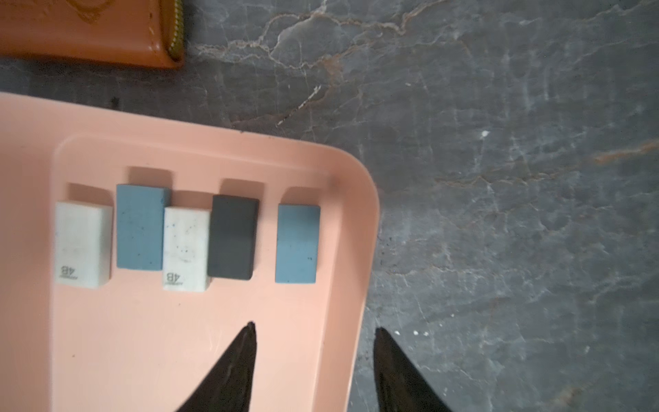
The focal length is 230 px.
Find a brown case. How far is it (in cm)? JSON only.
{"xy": [89, 31], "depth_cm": 10.3}
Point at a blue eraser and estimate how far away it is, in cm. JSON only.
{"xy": [297, 244], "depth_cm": 13.9}
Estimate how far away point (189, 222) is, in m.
0.13
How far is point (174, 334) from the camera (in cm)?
14.5
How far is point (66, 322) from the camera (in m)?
0.14
